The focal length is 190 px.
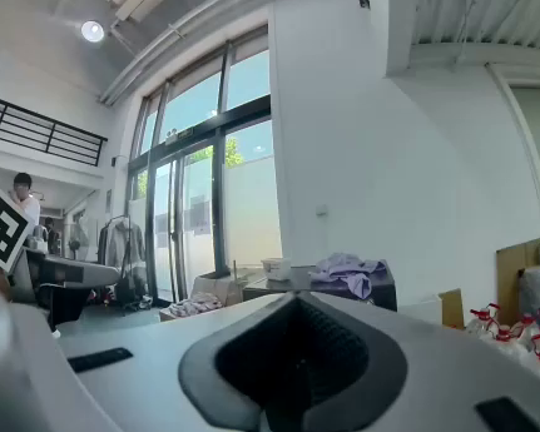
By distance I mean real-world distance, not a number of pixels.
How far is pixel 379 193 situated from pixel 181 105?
12.669ft

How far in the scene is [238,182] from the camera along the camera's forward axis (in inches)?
93.00

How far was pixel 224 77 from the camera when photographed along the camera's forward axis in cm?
269.9

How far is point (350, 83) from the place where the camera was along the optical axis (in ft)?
4.643

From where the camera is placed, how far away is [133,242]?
3.010m

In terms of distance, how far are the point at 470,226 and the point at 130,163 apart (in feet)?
18.710

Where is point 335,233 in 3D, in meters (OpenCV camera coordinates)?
(0.511, 0.143, 1.429)

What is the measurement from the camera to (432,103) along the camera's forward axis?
1.066m

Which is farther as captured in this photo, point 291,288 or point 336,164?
point 336,164

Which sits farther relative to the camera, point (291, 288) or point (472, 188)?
point (472, 188)

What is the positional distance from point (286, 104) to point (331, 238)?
4.532ft

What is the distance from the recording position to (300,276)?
889 millimetres

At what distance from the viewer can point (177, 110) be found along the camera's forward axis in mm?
3338

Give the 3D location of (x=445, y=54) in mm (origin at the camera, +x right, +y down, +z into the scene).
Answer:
(1550, -1486, 911)

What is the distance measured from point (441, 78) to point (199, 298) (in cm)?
301.1

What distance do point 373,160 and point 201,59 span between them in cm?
416.4

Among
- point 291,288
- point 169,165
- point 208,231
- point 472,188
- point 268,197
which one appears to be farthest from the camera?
point 169,165

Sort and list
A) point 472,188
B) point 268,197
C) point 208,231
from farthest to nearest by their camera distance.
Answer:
point 208,231 → point 268,197 → point 472,188

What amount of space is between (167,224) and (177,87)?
3.029 metres

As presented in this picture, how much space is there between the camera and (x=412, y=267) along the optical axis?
44.55 inches

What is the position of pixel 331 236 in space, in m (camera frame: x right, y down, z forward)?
(0.483, 0.164, 1.441)

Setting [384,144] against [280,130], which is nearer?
[384,144]

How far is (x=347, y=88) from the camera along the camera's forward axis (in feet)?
4.676
